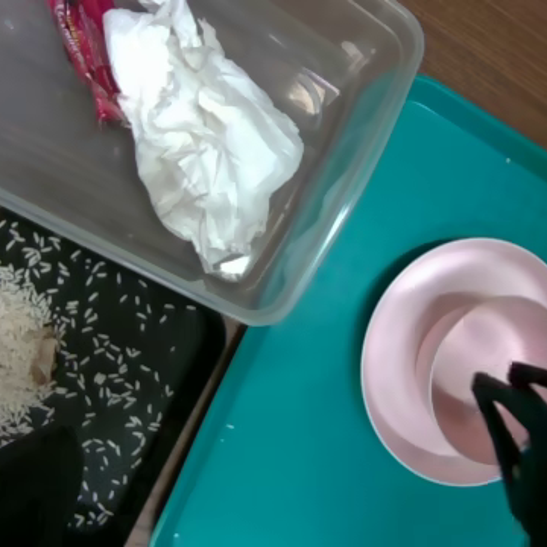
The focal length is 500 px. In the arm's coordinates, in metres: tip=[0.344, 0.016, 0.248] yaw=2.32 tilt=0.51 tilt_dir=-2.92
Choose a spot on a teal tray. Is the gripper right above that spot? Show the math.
Teal tray: pixel (292, 479)
Where the gripper would land: (219, 315)
Gap right in the image ≈ 0.053 m
Gap up in the image ≈ -0.120 m
Image right, in the arm's axes = (cos(yaw), sin(yaw)) = (cos(2.32), sin(2.32)) = (-0.681, 0.732)
Image up, in the arm's axes = (-sin(yaw), cos(yaw)) = (-0.732, -0.681)
Move = gap right · image right + gap up · image up = 0.053 · (-0.681, 0.732) + (-0.120) · (-0.732, -0.681) = (0.052, 0.121) m
Target = tip + move = (0.344, 0.016) + (0.052, 0.121) = (0.396, 0.137) m
Distance to move = √(0.052² + 0.121²) = 0.132 m
Lined up (within 0.02 m)? 0.132 ≥ 0.02, so no
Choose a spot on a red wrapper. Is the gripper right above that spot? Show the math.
Red wrapper: pixel (82, 31)
Where the gripper would land: (219, 315)
Gap right in the image ≈ -0.080 m
Gap up in the image ≈ 0.164 m
Image right, in the arm's axes = (cos(yaw), sin(yaw)) = (cos(2.32), sin(2.32)) = (-0.681, 0.732)
Image up, in the arm's axes = (-sin(yaw), cos(yaw)) = (-0.732, -0.681)
Move = gap right · image right + gap up · image up = -0.080 · (-0.681, 0.732) + 0.164 · (-0.732, -0.681) = (-0.066, -0.170) m
Target = tip + move = (0.344, 0.016) + (-0.066, -0.170) = (0.278, -0.154) m
Distance to move = √((-0.066)² + (-0.170)²) = 0.182 m
Lined up (within 0.02 m)? 0.182 ≥ 0.02, so no
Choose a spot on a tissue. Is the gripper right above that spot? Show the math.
Tissue: pixel (218, 142)
Where the gripper would land: (219, 315)
Gap right in the image ≈ -0.004 m
Gap up in the image ≈ 0.110 m
Image right, in the arm's axes = (cos(yaw), sin(yaw)) = (cos(2.32), sin(2.32)) = (-0.681, 0.732)
Image up, in the arm's axes = (-sin(yaw), cos(yaw)) = (-0.732, -0.681)
Move = gap right · image right + gap up · image up = -0.004 · (-0.681, 0.732) + 0.110 · (-0.732, -0.681) = (-0.078, -0.078) m
Target = tip + move = (0.344, 0.016) + (-0.078, -0.078) = (0.266, -0.062) m
Distance to move = √((-0.078)² + (-0.078)²) = 0.110 m
Lined up (within 0.02 m)? 0.110 ≥ 0.02, so no
